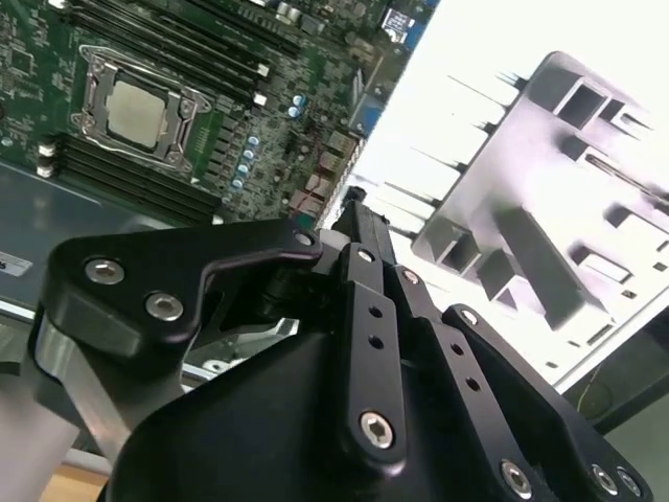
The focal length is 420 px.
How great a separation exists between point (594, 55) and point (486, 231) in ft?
0.532

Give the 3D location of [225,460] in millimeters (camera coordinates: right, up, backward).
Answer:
(-15, -30, -57)

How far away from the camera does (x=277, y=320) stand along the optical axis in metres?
0.113

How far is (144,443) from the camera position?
55 millimetres

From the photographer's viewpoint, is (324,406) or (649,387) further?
(649,387)

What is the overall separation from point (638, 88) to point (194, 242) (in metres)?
0.379

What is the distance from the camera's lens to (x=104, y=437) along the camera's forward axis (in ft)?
0.221

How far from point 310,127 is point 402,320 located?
0.248 m

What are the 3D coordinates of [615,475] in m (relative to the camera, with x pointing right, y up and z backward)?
(0.057, -0.046, -0.083)

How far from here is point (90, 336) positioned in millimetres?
70

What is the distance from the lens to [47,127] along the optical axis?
0.340m

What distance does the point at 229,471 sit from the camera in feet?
0.185

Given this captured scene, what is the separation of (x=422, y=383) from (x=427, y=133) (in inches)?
11.55

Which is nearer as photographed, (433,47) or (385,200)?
(433,47)

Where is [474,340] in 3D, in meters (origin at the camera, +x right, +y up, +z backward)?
(0.039, -0.025, -0.114)

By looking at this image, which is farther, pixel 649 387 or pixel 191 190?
pixel 649 387

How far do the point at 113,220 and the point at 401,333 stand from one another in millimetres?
329

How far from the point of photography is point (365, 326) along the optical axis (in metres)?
0.089

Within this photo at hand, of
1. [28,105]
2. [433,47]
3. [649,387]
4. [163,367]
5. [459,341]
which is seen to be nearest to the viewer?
[163,367]

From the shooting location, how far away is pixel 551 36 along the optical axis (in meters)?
0.308

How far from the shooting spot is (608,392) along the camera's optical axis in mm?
1686

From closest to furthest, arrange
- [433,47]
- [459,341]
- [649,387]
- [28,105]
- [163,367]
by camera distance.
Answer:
[163,367]
[459,341]
[433,47]
[28,105]
[649,387]

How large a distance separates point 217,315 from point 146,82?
28.2cm
